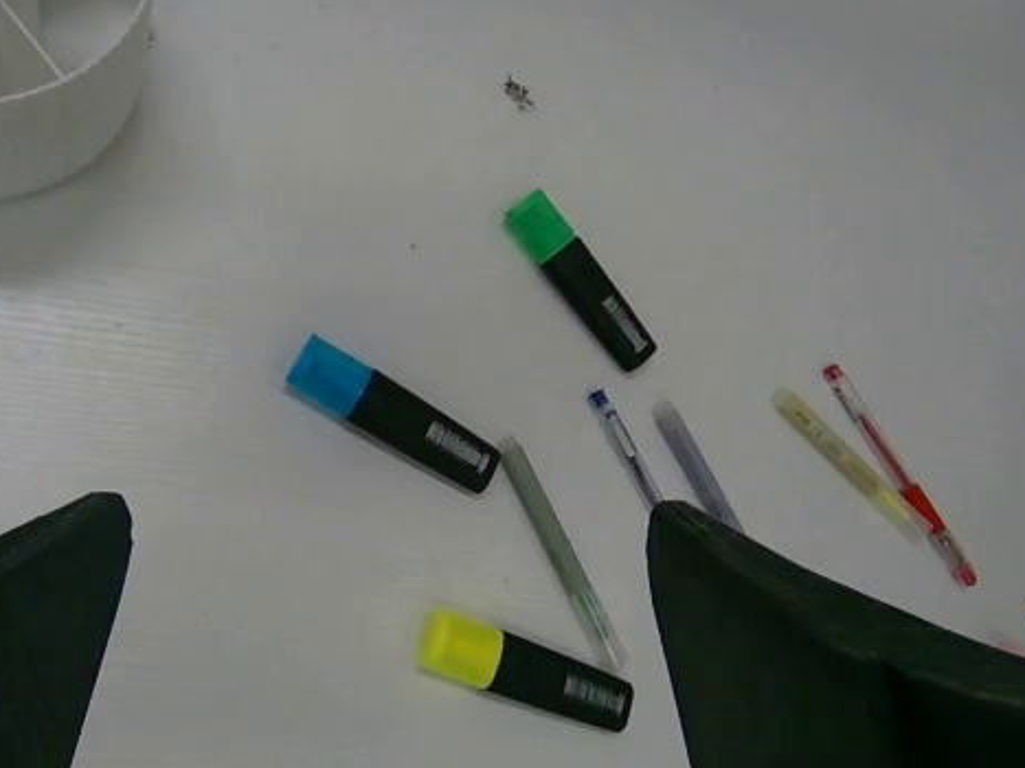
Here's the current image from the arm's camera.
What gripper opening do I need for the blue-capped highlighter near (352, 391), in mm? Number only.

26

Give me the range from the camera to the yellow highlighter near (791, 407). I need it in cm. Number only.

47.2

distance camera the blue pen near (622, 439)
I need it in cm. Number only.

43.2

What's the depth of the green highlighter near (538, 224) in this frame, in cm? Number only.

43.4

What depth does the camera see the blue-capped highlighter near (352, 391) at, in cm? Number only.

37.8

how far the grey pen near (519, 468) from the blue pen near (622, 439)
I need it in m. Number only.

0.061

